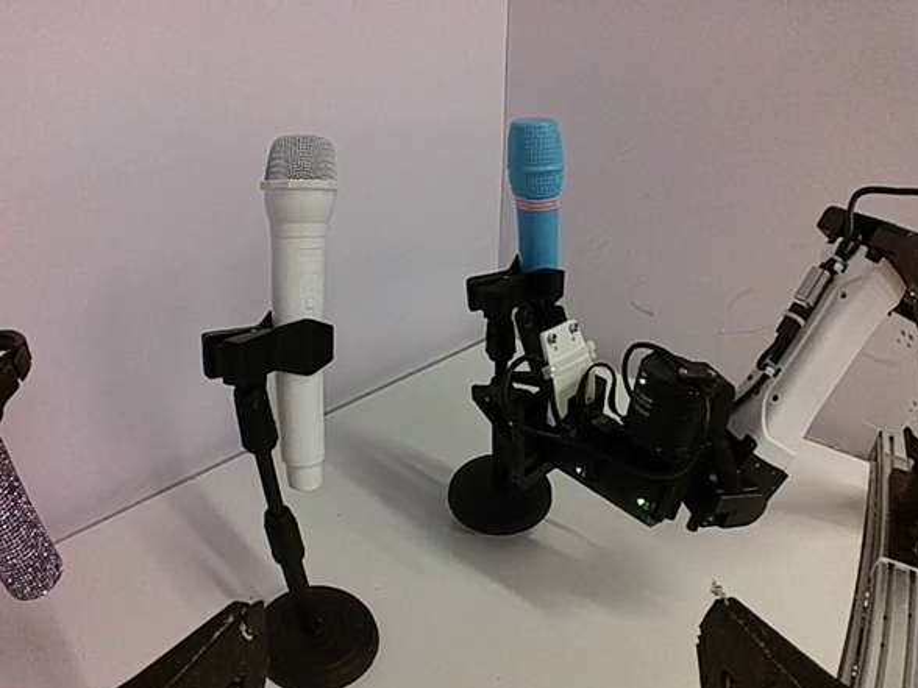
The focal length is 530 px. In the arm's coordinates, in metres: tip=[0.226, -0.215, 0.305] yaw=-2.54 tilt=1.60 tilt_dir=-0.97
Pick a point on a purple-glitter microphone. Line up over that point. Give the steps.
Purple-glitter microphone: pixel (39, 557)
Going straight down, the gripper lands: below the image
Offset right in the image ~ -0.214 m
Offset up in the image ~ 0.066 m
Image right, in the arm's axes = (cos(yaw), sin(yaw)) = (cos(-2.54), sin(-2.54)) = (-0.824, -0.566)
Image up, in the arm's axes = (-sin(yaw), cos(yaw)) = (0.566, -0.824)
Move = offset right * image right + offset up * image up = -0.214 * (-0.824, -0.566) + 0.066 * (0.566, -0.824) = (0.214, 0.067) m
Goal = tip + move = (0.226, -0.215) + (0.214, 0.067) = (0.440, -0.148) m
Distance to move = sqrt(0.214**2 + 0.067**2) = 0.224 m
Already lined up (within 0.02 m)? 0.224 >= 0.02, so no
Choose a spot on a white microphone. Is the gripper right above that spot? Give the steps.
White microphone: pixel (300, 178)
Going straight down, the gripper lands: below the image
Offset right in the image ~ -0.109 m
Offset up in the image ~ 0.239 m
Image right, in the arm's axes = (cos(yaw), sin(yaw)) = (cos(-2.54), sin(-2.54)) = (-0.824, -0.566)
Image up, in the arm's axes = (-sin(yaw), cos(yaw)) = (0.566, -0.824)
Move = offset right * image right + offset up * image up = -0.109 * (-0.824, -0.566) + 0.239 * (0.566, -0.824) = (0.225, -0.135) m
Goal = tip + move = (0.226, -0.215) + (0.225, -0.135) = (0.451, -0.350) m
Distance to move = sqrt(0.225**2 + (-0.135)**2) = 0.262 m
Lined up (within 0.02 m)? 0.262 >= 0.02, so no
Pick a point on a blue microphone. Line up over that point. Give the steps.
Blue microphone: pixel (536, 163)
Going straight down, the gripper lands: below the image
Offset right in the image ~ 0.036 m
Offset up in the image ~ 0.347 m
Image right, in the arm's axes = (cos(yaw), sin(yaw)) = (cos(-2.54), sin(-2.54)) = (-0.824, -0.566)
Image up, in the arm's axes = (-sin(yaw), cos(yaw)) = (0.566, -0.824)
Move = offset right * image right + offset up * image up = 0.036 * (-0.824, -0.566) + 0.347 * (0.566, -0.824) = (0.167, -0.306) m
Goal = tip + move = (0.226, -0.215) + (0.167, -0.306) = (0.393, -0.521) m
Distance to move = sqrt(0.167**2 + (-0.306)**2) = 0.349 m
Already lined up (within 0.02 m)? 0.349 >= 0.02, so no
